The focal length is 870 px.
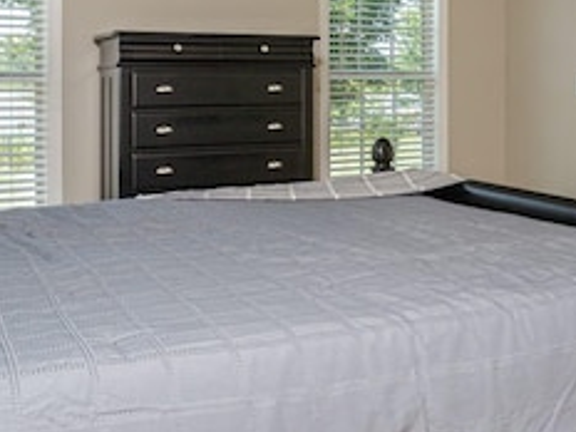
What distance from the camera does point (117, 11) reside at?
462 centimetres

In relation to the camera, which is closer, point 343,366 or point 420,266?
point 343,366

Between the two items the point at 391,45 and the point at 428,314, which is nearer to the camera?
the point at 428,314

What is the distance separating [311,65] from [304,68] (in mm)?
54

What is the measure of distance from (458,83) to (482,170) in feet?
2.02

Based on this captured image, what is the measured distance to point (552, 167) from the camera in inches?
210

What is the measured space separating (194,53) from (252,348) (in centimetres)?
297

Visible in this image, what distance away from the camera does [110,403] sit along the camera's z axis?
1.33 meters

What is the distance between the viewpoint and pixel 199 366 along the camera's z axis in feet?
4.57

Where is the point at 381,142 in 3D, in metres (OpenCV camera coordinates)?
(0.40, -0.31, 3.64)

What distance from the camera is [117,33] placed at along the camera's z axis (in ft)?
13.6

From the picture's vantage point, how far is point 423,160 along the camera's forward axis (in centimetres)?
561

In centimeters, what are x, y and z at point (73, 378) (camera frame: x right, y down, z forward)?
(-30, 23, 134)

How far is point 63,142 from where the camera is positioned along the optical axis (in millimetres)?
4597

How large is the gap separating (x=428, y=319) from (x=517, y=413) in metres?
0.23

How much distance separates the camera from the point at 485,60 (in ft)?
18.4

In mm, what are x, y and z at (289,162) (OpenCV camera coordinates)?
(14, -279, 4473)

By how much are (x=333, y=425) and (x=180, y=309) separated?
1.21 feet

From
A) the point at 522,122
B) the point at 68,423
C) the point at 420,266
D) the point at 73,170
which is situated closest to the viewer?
the point at 68,423

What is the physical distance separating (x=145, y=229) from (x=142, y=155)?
5.41 ft

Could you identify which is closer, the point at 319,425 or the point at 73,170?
the point at 319,425

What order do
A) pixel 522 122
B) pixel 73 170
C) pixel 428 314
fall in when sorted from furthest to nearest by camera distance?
pixel 522 122 → pixel 73 170 → pixel 428 314

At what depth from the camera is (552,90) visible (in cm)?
525
